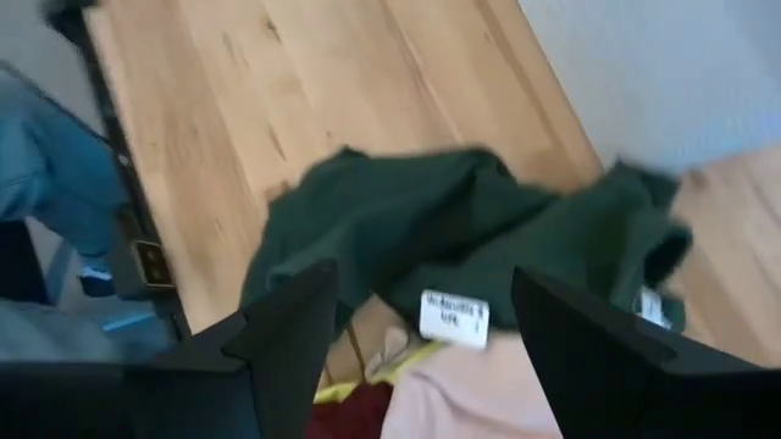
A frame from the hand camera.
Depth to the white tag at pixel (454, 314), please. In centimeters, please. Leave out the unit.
28.5

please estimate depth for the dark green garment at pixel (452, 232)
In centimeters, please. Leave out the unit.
33.8

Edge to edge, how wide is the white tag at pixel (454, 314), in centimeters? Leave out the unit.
3.5

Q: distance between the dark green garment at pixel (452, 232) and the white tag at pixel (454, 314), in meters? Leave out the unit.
0.078

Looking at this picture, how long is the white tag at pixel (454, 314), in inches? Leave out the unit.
2.0

